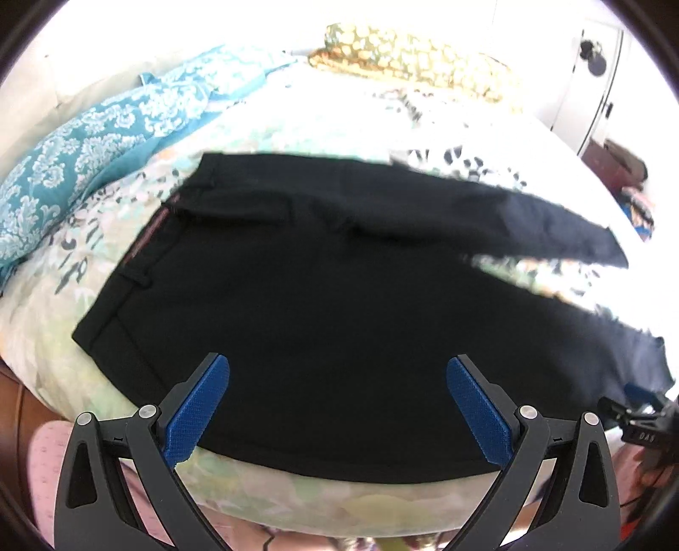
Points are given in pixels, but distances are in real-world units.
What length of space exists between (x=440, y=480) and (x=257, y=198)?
1.031 ft

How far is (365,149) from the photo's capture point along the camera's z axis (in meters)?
0.431

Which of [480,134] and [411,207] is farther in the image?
[480,134]

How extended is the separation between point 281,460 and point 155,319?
156mm

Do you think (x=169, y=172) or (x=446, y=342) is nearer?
(x=446, y=342)

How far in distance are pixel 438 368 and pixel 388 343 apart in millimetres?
45

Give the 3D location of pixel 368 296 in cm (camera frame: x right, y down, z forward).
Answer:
(2.8, 1.4, 22.0)

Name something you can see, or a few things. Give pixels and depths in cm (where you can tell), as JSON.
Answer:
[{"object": "pillows", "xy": [97, 140]}, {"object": "pants", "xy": [339, 296], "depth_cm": 21.8}, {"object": "bed", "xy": [348, 110], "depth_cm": 55.1}]

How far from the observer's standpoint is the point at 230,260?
0.760 ft

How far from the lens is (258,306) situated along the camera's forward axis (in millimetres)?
207

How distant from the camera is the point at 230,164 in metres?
0.347

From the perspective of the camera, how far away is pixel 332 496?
0.131 metres

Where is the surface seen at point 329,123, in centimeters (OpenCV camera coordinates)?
(-1.3, -33.2, 48.4)

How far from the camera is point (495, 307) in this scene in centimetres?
22.4

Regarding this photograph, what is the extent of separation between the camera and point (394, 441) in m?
0.153

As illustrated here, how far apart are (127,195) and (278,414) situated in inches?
16.60

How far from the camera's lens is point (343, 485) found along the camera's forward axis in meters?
0.136

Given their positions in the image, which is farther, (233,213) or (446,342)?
(233,213)
